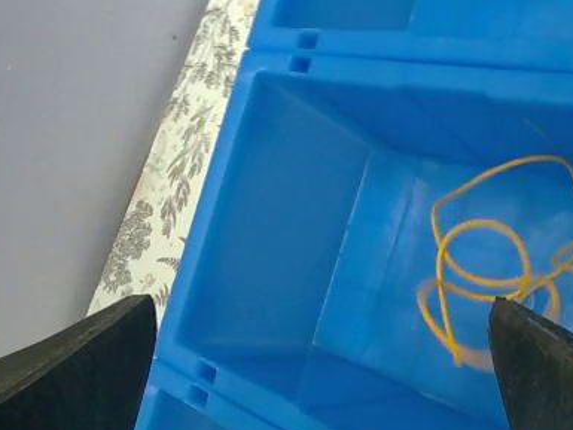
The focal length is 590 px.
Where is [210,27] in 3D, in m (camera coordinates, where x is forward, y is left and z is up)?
(0.477, 0.060, 0.149)

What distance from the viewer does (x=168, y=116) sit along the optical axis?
19.14 inches

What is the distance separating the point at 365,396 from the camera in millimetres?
268

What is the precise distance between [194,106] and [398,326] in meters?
0.249

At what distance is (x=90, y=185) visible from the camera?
0.472m

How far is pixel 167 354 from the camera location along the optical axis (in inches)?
10.68

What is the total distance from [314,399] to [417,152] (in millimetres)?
156

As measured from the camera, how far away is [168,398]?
275 mm

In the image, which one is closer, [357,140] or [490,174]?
[490,174]

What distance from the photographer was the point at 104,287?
0.490 m

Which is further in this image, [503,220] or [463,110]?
[503,220]

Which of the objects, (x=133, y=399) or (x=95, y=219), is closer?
(x=133, y=399)

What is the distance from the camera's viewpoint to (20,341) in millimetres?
469

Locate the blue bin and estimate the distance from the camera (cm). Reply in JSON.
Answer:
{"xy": [296, 223], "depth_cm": 31.8}

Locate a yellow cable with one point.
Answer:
(566,267)

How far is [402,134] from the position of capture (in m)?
0.301

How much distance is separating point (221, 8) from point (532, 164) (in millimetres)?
296

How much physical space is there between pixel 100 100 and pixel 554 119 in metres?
0.350

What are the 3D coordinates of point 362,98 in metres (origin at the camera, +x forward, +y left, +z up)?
(0.259, -0.034, 0.051)
